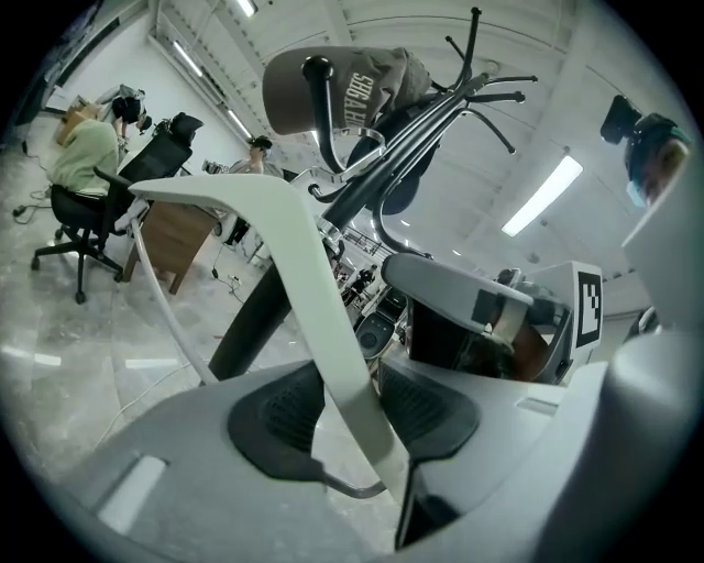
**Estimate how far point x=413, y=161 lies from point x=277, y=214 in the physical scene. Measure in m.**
0.225 metres

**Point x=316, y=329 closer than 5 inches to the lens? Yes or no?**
yes

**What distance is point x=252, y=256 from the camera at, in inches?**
136.0 inches

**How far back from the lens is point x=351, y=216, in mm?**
188 millimetres

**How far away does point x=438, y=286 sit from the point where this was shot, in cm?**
9.4 centimetres

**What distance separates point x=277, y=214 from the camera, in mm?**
75 millimetres

